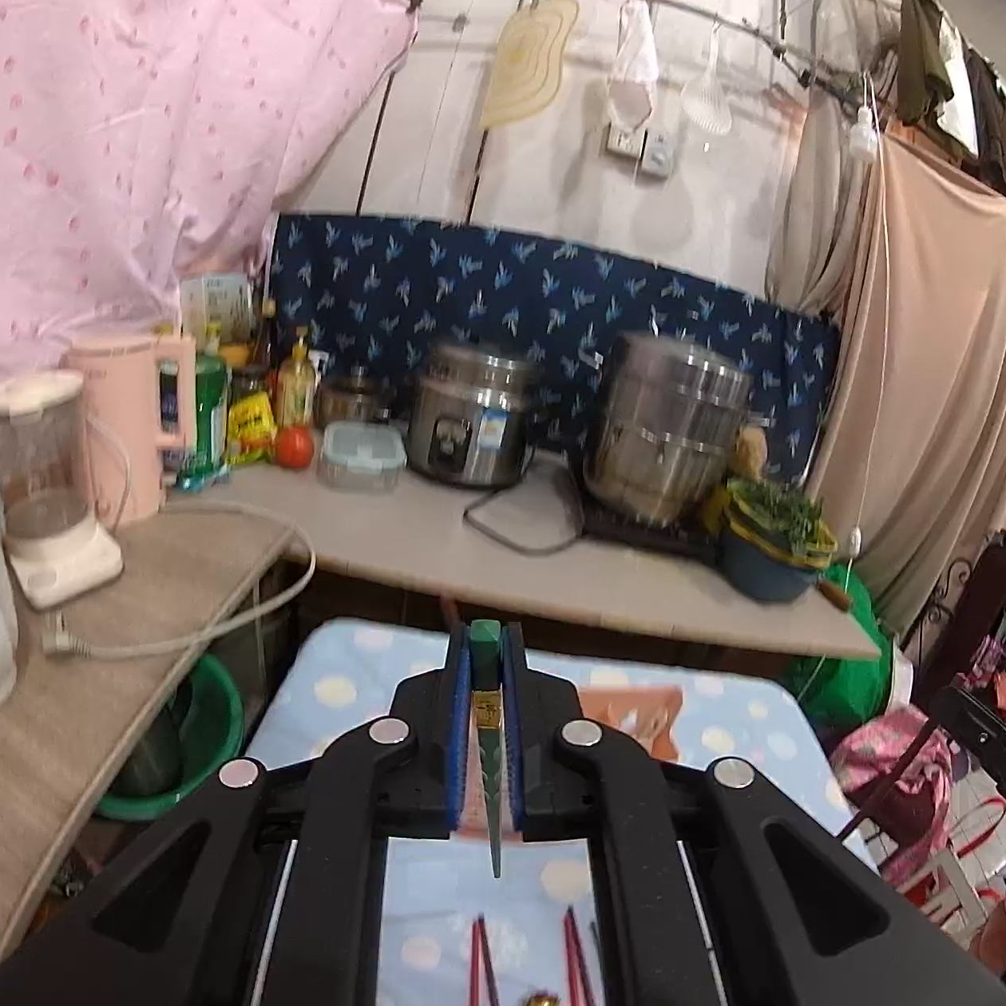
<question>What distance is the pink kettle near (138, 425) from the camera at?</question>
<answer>52.0 cm.</answer>
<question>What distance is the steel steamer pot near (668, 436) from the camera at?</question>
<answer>78.4 cm.</answer>
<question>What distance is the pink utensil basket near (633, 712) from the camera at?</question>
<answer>39.3 cm.</answer>
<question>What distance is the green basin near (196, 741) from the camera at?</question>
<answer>59.7 cm.</answer>
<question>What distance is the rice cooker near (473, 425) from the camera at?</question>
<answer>88.0 cm.</answer>
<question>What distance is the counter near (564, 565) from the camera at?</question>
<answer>77.2 cm.</answer>
